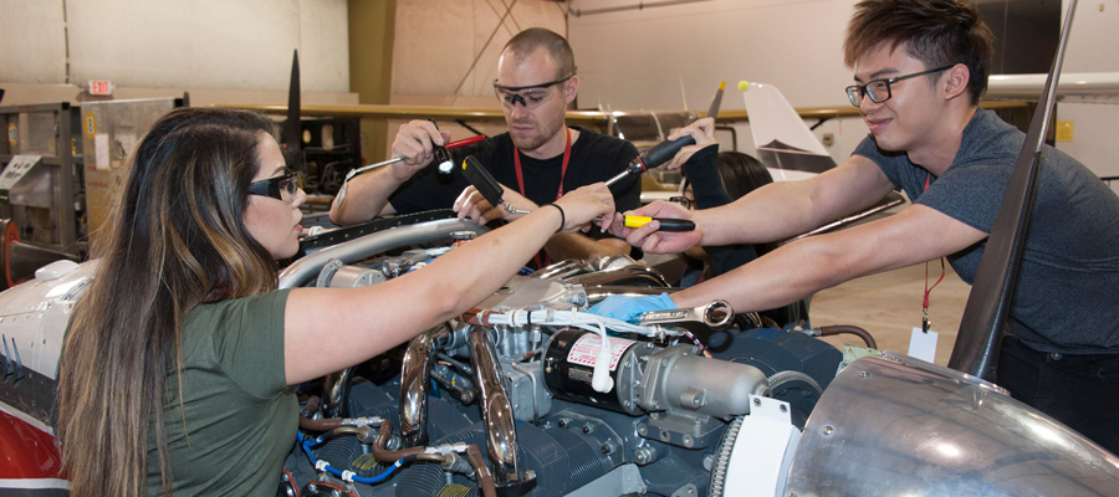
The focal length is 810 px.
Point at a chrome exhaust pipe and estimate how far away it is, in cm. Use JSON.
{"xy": [495, 409], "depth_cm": 123.7}
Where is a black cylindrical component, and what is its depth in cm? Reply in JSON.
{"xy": [581, 368], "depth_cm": 124.6}
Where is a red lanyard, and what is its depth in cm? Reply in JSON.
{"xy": [926, 283], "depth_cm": 168.2}
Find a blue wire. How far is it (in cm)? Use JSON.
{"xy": [340, 472], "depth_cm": 137.2}
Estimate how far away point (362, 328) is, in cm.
107.9
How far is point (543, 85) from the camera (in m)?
2.188
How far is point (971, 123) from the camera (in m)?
1.479
